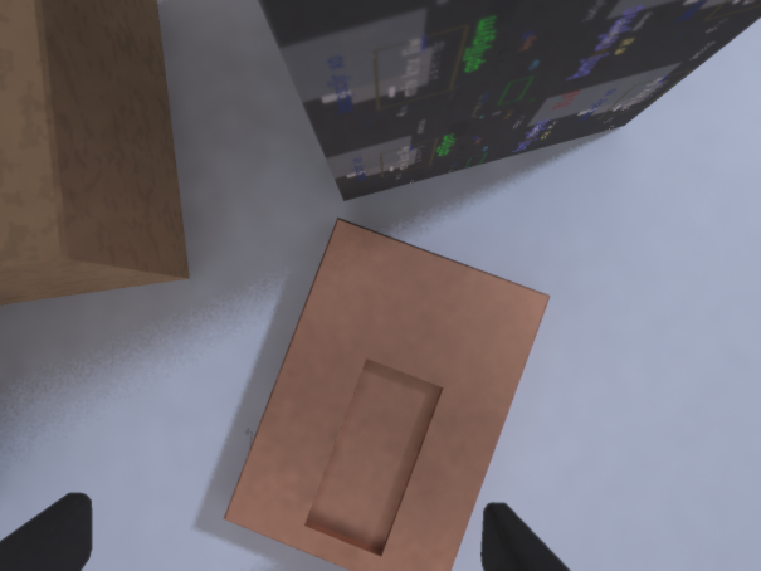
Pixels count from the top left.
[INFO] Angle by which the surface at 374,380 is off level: 0 degrees
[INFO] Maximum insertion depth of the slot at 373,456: 0.004 m
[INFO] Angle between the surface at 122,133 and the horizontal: 90 degrees
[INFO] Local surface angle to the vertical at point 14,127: 90 degrees
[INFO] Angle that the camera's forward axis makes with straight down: 2 degrees
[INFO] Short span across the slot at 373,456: 0.019 m
